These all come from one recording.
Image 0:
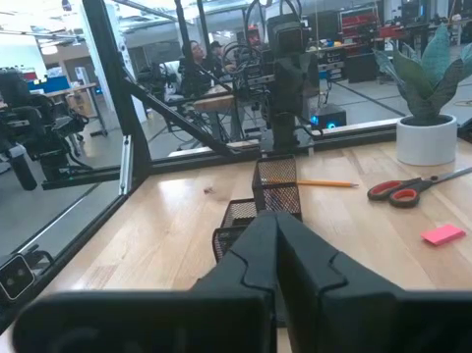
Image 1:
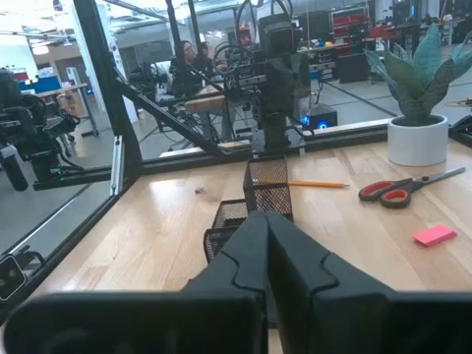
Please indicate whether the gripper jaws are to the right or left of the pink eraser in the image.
Left.
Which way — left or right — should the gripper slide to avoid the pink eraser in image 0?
Left.
